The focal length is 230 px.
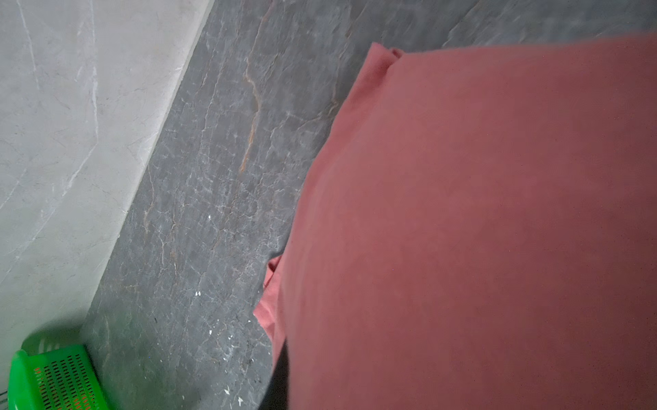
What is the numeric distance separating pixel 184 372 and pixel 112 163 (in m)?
0.333

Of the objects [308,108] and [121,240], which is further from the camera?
[121,240]

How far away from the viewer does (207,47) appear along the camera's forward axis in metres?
0.297

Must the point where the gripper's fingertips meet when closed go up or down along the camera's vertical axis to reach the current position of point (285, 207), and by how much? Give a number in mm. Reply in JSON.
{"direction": "up", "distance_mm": 49}

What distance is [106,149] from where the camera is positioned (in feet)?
1.161

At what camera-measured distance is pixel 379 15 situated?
195 mm

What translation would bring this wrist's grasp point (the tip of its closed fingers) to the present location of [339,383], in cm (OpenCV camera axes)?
(1.3, 2.5, 1.1)

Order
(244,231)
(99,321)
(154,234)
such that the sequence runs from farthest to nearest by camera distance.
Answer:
(99,321) > (154,234) > (244,231)

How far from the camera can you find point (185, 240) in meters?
0.338

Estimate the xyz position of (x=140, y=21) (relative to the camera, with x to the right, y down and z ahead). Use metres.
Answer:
(-0.212, -0.213, 0.281)

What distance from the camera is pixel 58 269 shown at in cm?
43.7

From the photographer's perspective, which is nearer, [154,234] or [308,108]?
[308,108]

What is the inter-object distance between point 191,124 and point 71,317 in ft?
1.903

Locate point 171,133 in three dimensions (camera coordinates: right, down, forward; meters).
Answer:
(-0.210, -0.100, 0.342)

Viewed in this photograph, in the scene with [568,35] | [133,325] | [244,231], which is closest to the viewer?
[568,35]

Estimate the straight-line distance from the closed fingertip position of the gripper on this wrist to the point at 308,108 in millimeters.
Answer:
197

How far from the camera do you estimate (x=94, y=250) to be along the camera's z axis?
46.3 cm

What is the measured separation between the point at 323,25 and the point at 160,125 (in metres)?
0.282

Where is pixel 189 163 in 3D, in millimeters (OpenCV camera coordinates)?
(-175, -56, 326)

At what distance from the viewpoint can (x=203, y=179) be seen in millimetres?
312

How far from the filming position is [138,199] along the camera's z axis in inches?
15.57

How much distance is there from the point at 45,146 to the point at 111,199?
128 mm

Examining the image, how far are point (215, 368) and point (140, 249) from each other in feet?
0.761

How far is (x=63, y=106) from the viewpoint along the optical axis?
0.944 ft

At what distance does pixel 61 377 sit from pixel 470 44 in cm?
83.8

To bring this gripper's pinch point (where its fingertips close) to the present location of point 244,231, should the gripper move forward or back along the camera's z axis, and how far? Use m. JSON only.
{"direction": "forward", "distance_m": 0.187}

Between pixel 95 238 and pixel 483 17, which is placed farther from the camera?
pixel 95 238
